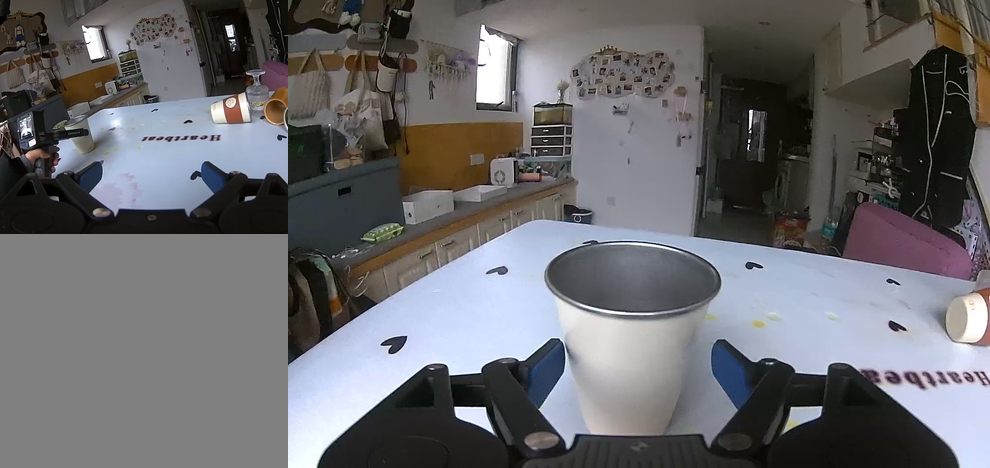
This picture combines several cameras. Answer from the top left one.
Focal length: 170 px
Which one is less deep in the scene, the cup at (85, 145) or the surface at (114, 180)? The surface at (114, 180).
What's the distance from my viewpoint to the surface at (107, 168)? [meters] Around 0.392 m.
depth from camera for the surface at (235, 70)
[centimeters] Around 398.4 cm.
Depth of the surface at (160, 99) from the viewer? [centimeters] Around 332.5 cm.
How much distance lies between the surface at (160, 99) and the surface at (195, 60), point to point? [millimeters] Around 1021 mm.
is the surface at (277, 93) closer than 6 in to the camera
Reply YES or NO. NO.
